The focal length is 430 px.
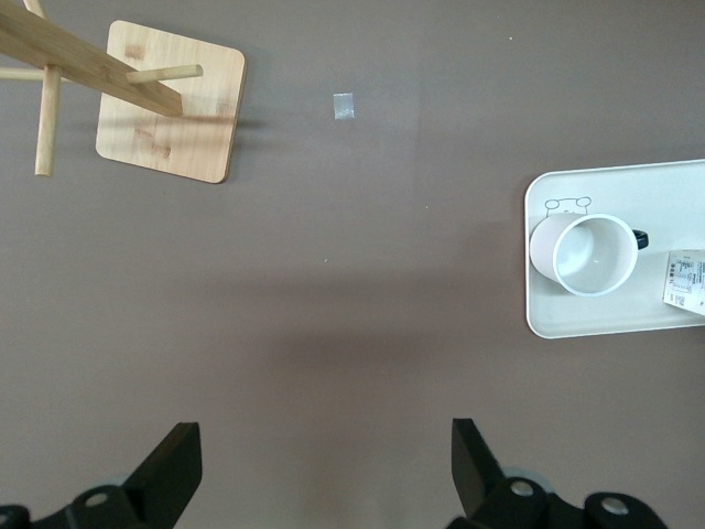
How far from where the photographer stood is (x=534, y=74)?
20.42 inches

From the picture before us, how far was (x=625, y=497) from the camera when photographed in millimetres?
97

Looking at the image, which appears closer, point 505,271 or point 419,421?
point 505,271

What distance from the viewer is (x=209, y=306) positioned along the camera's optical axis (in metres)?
0.568

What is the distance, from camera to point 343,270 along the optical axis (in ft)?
1.839

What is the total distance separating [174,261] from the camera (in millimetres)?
557

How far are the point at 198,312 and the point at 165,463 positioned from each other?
0.473m

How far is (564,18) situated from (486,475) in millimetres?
573

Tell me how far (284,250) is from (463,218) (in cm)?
23.4

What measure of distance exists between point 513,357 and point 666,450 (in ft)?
0.900

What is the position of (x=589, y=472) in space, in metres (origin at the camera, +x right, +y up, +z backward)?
(0.342, -0.296, -0.619)

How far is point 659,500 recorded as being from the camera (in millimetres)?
628

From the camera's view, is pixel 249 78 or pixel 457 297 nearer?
pixel 249 78

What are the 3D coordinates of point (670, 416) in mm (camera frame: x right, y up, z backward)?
(449, -209, -604)

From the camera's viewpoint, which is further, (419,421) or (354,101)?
(419,421)

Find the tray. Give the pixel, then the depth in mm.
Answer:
(617, 320), 577 mm

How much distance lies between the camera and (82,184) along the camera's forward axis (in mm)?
538

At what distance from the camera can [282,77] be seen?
51.7cm
